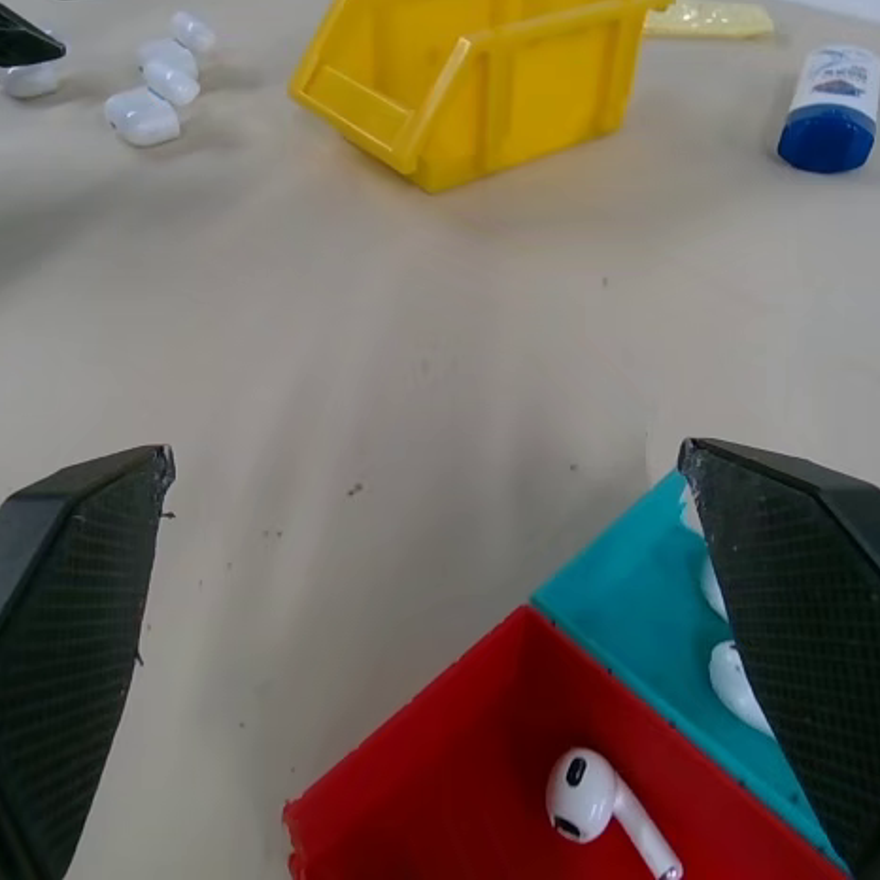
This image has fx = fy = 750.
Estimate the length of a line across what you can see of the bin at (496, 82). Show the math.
True span ≈ 18.9 cm
Endpoints: (293, 82), (631, 82)
Span in the image = 631 − 293 = 338 px
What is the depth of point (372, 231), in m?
0.37
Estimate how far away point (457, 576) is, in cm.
22.5
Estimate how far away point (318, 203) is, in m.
0.39
